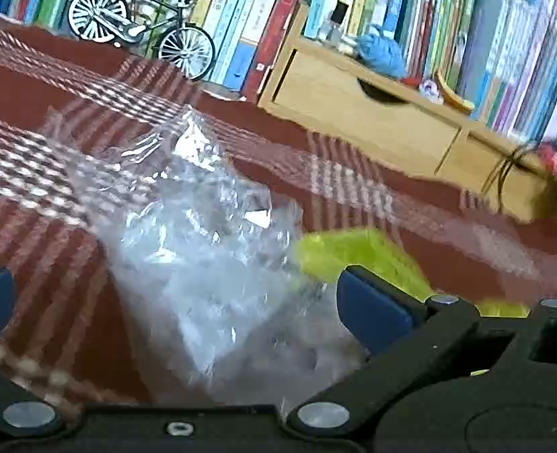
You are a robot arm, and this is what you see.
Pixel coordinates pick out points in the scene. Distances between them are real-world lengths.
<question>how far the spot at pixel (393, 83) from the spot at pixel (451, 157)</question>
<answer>It comes to 126 mm.</answer>
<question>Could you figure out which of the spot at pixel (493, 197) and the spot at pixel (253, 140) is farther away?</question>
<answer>The spot at pixel (493, 197) is more distant.</answer>
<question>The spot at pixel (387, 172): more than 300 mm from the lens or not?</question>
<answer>yes</answer>
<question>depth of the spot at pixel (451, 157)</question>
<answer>The camera is 617 mm from the spot at pixel (451, 157).</answer>
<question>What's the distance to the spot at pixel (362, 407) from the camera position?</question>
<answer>Around 69 mm.</answer>
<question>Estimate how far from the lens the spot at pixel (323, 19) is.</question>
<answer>It's roughly 561 mm from the lens.</answer>
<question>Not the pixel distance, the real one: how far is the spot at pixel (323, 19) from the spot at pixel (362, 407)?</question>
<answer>Around 562 mm.</answer>
